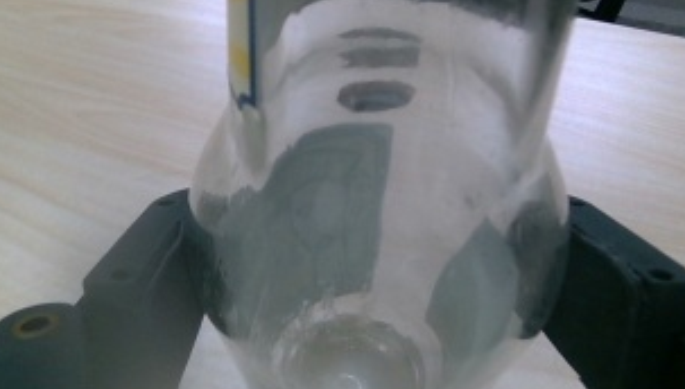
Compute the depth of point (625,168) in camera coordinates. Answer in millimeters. ~244 millimetres
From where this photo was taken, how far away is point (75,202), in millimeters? ~227 millimetres
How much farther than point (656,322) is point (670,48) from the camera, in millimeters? ~225 millimetres
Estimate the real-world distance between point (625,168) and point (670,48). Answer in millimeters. ~111 millimetres
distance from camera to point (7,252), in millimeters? ~212 millimetres
